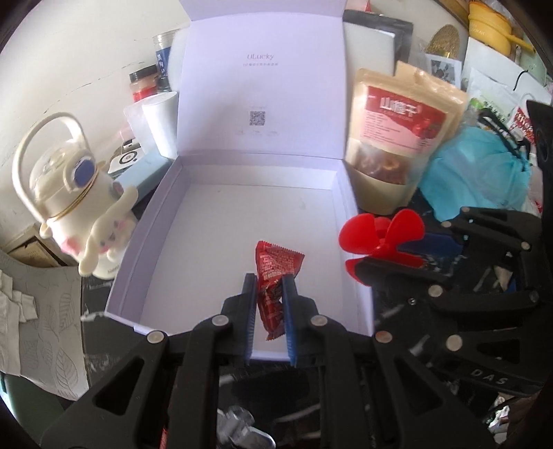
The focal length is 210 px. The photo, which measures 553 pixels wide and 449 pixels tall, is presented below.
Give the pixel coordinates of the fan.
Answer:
(383, 235)

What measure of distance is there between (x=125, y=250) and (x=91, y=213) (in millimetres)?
48

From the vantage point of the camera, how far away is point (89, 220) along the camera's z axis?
0.448 feet

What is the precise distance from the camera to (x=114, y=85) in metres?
0.28

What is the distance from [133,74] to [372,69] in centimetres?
40.0

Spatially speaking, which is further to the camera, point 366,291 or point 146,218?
point 146,218

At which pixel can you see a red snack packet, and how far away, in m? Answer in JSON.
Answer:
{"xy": [275, 273], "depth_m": 0.114}

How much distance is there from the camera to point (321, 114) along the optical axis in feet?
0.74

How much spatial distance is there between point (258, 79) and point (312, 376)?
32.2 centimetres

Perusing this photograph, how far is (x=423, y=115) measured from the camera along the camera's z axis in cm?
16.5

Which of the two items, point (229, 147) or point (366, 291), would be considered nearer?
point (366, 291)

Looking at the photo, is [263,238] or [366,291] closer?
[366,291]

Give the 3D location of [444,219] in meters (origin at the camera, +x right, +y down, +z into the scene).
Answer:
(0.264, -0.004, 0.240)

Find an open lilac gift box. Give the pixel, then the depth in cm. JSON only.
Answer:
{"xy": [238, 221], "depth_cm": 25.1}

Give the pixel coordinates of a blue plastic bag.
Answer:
[477,172]

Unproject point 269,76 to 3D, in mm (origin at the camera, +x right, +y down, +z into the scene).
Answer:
(0, -176, 214)

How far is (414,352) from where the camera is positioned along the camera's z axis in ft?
0.49

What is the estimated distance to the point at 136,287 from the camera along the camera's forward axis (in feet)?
0.57

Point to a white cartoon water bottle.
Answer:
(79, 197)

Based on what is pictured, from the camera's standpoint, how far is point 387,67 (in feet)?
0.68

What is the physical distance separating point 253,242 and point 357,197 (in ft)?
0.48

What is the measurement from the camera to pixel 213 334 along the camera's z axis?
0.207 ft
